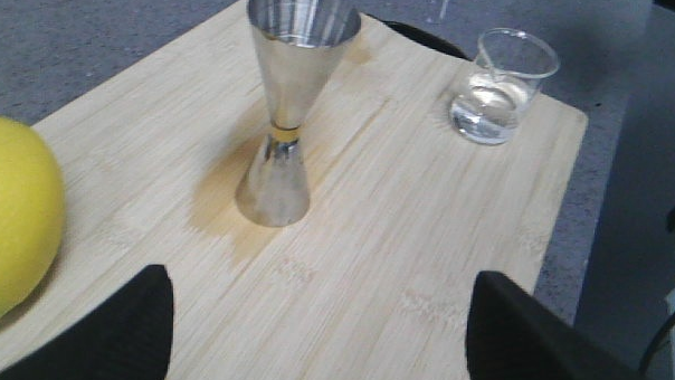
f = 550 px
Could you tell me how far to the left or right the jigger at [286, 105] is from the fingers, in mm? left: 15 mm
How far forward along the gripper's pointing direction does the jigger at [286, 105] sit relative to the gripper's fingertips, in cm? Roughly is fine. 14 cm
